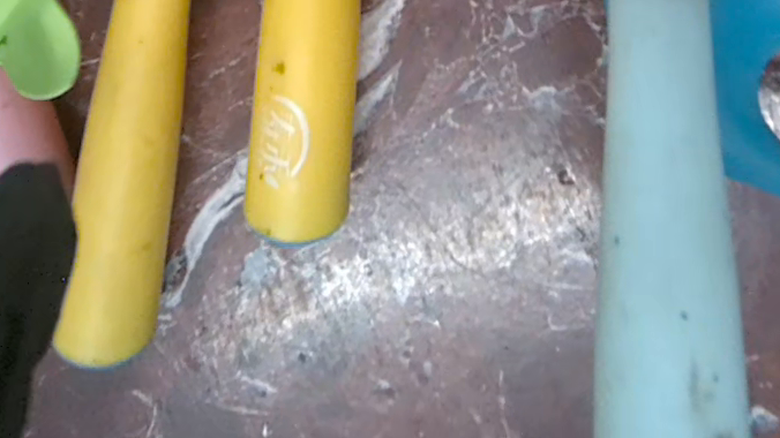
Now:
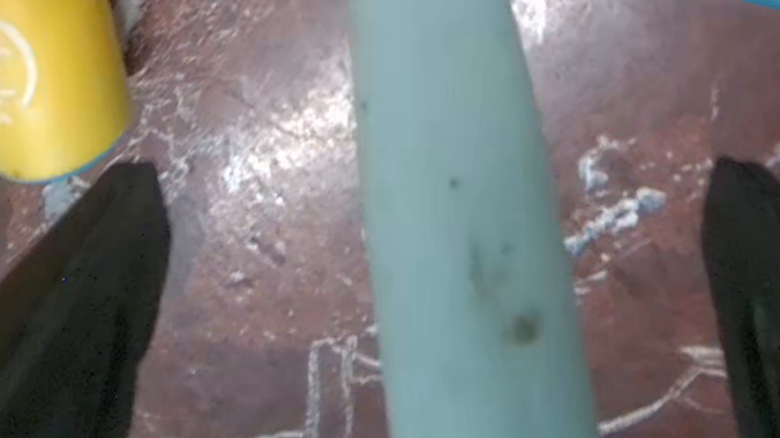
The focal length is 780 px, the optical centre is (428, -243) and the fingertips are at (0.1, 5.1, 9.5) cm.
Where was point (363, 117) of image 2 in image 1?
[613, 250]
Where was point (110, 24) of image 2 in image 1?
[351, 128]
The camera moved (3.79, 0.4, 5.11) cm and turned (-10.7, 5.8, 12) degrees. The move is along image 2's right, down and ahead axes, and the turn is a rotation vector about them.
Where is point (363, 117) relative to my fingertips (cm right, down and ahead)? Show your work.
Match in image 1: (613, 250)
Lens distortion: small
With the camera's turn undone = (613, 250) rotated by (10.7, -5.8, -12) degrees = (593, 24)
Disparity in x = 593 - 363 = 230 px
Pixels from centre = 593 - 428 = 165 px
Depth = (focal length · move right - pixels from centre · move ahead) / disparity = (780 · 3.79 - 165 · 5.11) / 230 = (2956.2 - 843.15) / 230 = 2113.05 / 230 = 9.2 cm
Right of the camera ≈ -0.8 cm
Down from the camera ≈ 4.0 cm
Offset = (right, down, depth) - fingertips = (-0.8, 4.0, 9.2) - (0.1, 5.1, 9.5) = (-0.9, -1.1, -0.3) cm
Between the fingers? maybe
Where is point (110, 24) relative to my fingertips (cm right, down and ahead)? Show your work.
Match in image 1: (351, 128)
Lens distortion: small
With the camera's turn undone = (351, 128) rotated by (10.7, -5.8, -12) degrees = (339, -19)
Disparity in x = 339 - 110 = 229 px
Pixels from centre = 339 - 428 = -89 px
Depth = (focal length · move right - pixels from centre · move ahead) / disparity = (780 · 3.79 - (-89) · 5.11) / 229 = (2956.2 - (-454.79)) / 229 = 3410.99 / 229 = 14.9 cm
Right of the camera ≈ -6.1 cm
Down from the camera ≈ 4.8 cm
Offset = (right, down, depth) - fingertips = (-6.1, 4.8, 14.9) - (0.1, 5.1, 9.5) = (-6.2, -0.3, 5.4) cm
Between the fingers? no
